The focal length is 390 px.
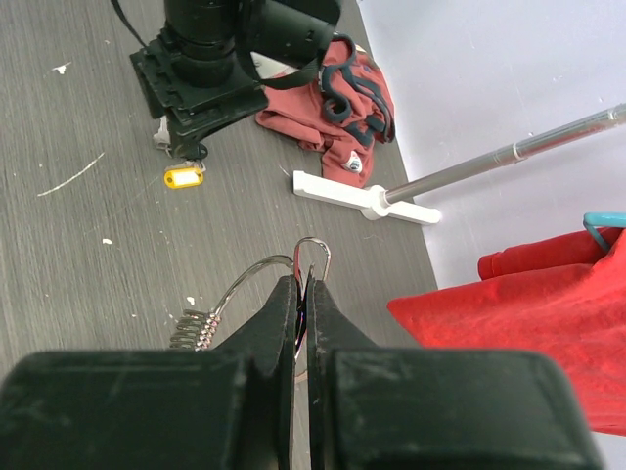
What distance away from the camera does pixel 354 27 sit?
2.695 ft

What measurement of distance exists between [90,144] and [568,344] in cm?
52.1

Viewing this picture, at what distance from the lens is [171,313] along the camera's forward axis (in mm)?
411

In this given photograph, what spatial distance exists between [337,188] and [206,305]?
0.915ft

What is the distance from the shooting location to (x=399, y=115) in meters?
0.822

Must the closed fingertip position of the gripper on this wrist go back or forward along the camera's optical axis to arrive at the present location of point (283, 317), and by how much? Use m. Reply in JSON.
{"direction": "back", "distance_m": 0.050}

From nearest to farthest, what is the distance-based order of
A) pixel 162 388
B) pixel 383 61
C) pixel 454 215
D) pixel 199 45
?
pixel 162 388 < pixel 199 45 < pixel 454 215 < pixel 383 61

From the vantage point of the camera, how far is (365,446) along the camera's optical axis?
0.097 ft

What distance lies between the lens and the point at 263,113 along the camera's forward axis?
0.553 metres

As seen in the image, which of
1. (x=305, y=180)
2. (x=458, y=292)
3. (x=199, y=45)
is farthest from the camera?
(x=305, y=180)

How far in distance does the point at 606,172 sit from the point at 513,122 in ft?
0.541

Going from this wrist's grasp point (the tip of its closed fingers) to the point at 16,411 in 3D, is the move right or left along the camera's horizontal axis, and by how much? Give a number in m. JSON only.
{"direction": "left", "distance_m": 0.022}

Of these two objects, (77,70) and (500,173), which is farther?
(500,173)

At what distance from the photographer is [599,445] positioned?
612 millimetres

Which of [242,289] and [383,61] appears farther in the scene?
[383,61]

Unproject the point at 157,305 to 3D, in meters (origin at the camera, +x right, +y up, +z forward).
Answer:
(-0.158, -0.070, 0.403)

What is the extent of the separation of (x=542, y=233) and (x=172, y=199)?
592 millimetres

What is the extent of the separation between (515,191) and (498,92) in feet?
0.585

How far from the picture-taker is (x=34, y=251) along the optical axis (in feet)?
1.128

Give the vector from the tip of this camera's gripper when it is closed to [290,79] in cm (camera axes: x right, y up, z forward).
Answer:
(-1.1, 13.9, 14.3)

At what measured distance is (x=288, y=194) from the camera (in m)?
0.563

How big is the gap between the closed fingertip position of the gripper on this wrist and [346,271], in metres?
0.459

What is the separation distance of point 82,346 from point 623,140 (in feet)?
2.442

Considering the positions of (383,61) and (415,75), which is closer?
(415,75)

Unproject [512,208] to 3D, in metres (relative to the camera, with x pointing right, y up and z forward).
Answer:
(0.363, 0.056, 0.678)

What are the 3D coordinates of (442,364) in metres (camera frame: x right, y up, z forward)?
(0.012, -0.011, 0.034)

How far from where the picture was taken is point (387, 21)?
821 mm
